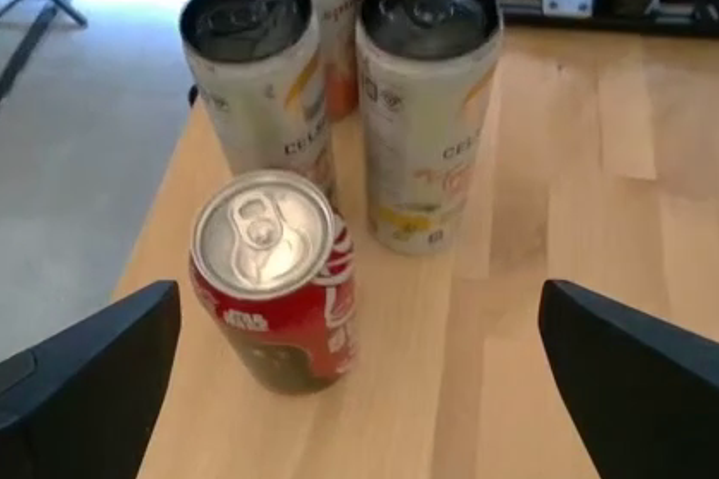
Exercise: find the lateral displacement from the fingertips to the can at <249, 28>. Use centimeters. left: 3.1
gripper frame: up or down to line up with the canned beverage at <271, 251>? down
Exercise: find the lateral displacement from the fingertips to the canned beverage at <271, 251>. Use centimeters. left: 2.1
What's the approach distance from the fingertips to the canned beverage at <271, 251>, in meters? 0.087
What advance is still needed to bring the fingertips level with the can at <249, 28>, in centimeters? 13.4
